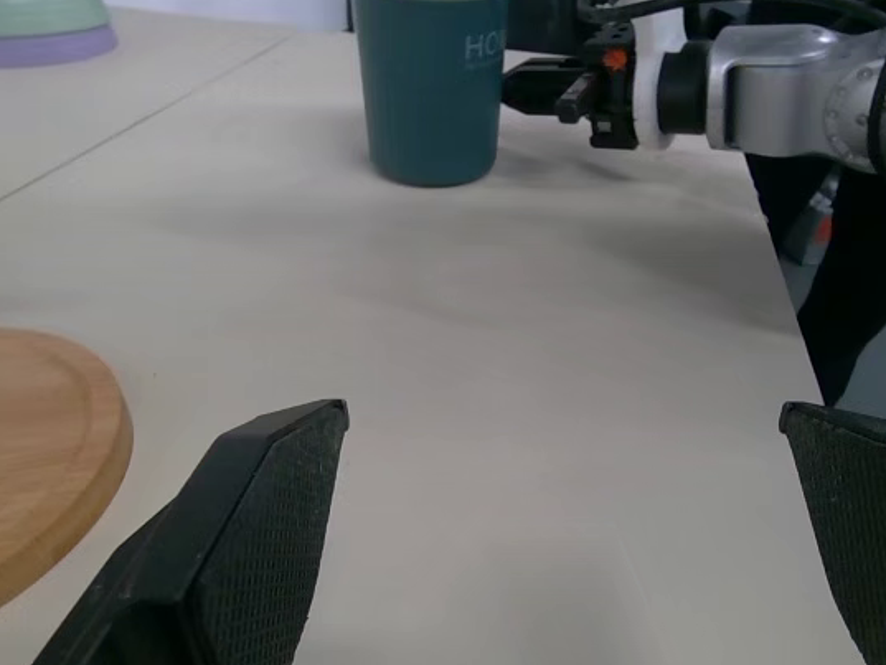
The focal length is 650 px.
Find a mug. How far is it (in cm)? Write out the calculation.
Position in the image: (429, 80)
Edge pixels: (362, 82), (500, 82)
Size in pixels = 500 - 362 = 138 px
Real size ≈ 7.8 cm
Depth = focal length × real size / size in pixels = 650 × 7.8 / 138 = 36.7 cm
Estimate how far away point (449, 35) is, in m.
0.329
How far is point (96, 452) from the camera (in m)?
0.203
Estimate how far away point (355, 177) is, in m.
0.391
